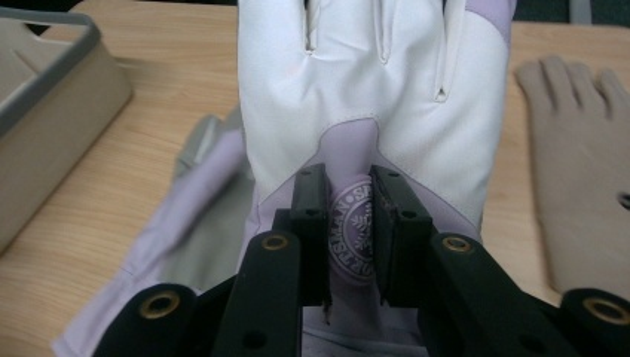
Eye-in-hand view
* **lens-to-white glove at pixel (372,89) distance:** 101 millimeters
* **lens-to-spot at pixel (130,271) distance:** 257 millimeters
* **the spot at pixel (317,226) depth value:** 75 millimeters
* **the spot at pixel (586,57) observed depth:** 340 millimeters
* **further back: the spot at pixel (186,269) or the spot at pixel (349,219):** the spot at pixel (186,269)
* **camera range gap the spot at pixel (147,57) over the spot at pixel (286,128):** 328 millimeters
